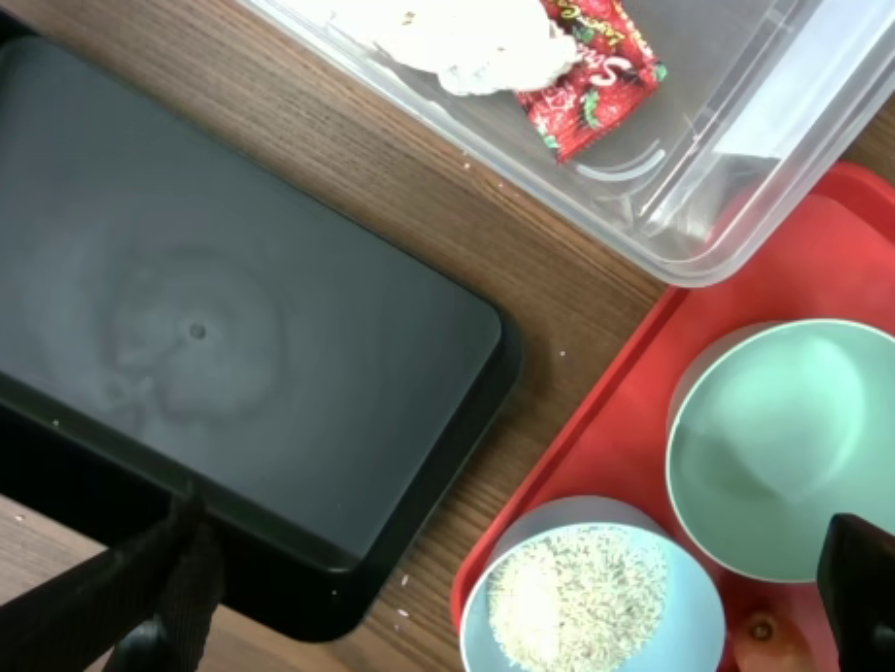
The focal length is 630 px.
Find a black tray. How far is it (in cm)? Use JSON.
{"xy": [171, 335], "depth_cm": 29.6}
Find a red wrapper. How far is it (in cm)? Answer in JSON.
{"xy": [577, 109], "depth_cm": 25.8}
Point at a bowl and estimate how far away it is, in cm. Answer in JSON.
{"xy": [810, 426], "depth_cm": 30.9}
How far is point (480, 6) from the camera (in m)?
0.232
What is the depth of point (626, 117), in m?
0.275
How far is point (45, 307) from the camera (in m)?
0.293
